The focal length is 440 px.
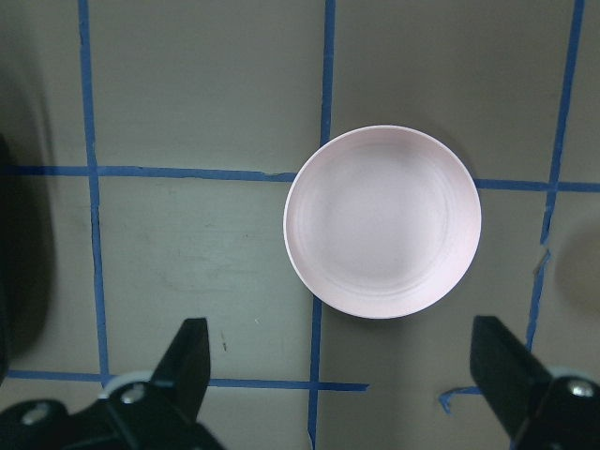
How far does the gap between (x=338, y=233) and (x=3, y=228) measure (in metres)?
0.355

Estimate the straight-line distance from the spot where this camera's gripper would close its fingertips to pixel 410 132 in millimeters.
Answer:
297

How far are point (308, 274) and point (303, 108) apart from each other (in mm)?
168

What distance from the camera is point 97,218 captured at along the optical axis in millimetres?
462

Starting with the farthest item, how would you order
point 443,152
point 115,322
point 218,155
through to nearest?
1. point 115,322
2. point 218,155
3. point 443,152

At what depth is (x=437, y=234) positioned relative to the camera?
1.501 feet

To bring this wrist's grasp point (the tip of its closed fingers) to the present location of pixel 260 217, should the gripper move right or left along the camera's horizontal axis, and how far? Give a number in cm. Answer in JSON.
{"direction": "left", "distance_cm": 6.1}

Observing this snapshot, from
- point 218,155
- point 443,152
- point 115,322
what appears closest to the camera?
point 443,152

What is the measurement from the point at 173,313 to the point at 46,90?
0.263 meters

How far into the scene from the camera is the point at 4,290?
1.443ft

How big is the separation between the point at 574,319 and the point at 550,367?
0.062 metres

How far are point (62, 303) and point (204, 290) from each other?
0.158 meters

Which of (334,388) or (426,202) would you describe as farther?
(334,388)

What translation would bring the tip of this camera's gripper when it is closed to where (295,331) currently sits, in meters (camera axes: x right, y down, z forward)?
(-0.025, 0.081, 0.328)

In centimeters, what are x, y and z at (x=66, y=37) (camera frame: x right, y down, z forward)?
(-23.6, -18.1, 42.7)

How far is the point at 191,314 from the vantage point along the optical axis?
48.3cm

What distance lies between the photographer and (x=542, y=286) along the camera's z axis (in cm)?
47.6

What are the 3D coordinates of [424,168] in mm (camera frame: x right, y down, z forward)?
(117, -55, 440)

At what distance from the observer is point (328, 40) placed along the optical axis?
1.405 feet

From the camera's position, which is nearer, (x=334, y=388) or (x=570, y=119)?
(x=570, y=119)

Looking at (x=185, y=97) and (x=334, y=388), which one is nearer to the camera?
(x=185, y=97)

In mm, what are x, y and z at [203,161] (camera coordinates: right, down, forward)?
(-107, -63, 451)

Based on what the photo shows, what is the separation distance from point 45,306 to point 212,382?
0.664 ft

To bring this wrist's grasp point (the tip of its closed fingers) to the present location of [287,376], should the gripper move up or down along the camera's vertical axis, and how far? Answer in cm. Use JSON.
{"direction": "down", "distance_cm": 13.5}

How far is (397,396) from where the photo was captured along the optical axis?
50.2 cm

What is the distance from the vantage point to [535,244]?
466 millimetres

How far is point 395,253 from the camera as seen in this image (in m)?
0.462
